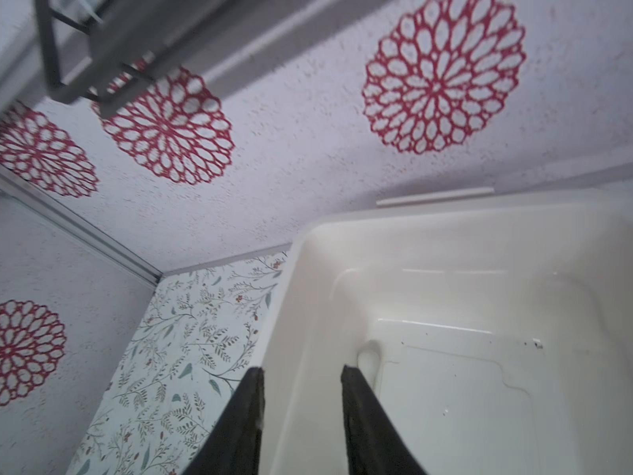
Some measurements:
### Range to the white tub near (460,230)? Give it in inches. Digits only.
8.2

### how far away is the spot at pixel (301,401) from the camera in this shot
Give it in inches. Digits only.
9.2

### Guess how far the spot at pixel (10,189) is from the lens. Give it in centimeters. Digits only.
47.8

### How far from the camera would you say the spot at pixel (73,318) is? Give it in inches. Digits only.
22.0

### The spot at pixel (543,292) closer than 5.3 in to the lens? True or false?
false

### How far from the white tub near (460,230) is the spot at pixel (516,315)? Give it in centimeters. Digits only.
12.9

